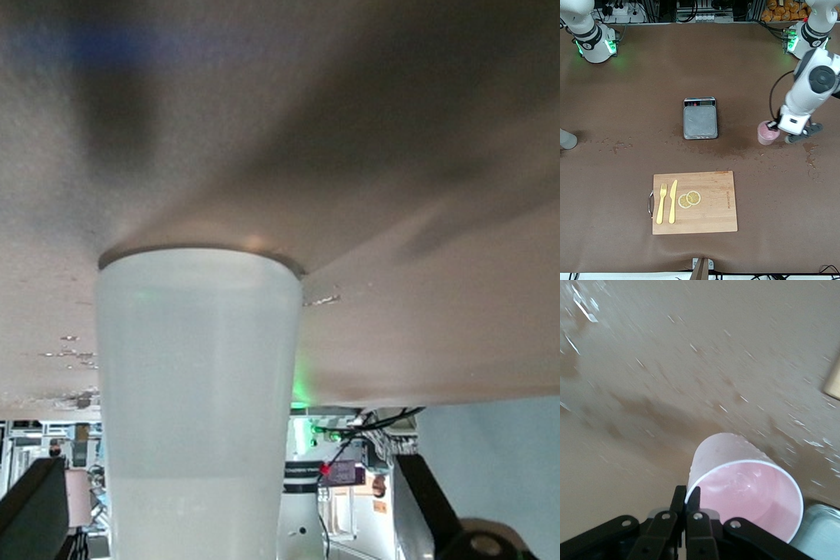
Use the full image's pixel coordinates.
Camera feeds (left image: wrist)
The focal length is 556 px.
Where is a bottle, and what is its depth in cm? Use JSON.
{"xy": [197, 414], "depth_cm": 15.7}
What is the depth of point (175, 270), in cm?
16.5
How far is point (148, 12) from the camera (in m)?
0.07
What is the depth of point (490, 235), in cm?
16.2
